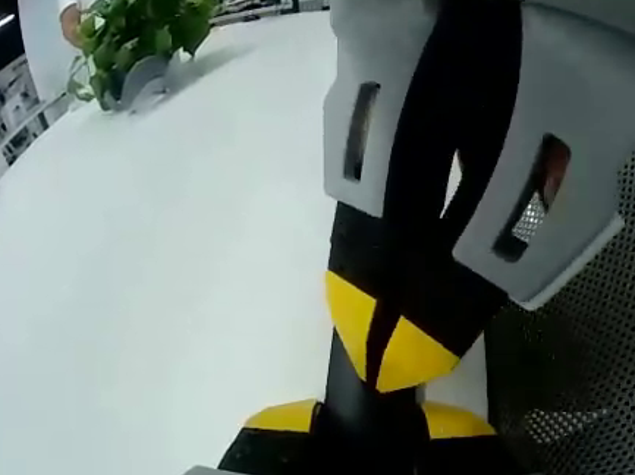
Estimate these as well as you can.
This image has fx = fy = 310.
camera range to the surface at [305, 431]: 3 in
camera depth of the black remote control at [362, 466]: 3 in
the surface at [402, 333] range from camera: 3 in
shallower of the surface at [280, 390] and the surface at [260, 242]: the surface at [280, 390]
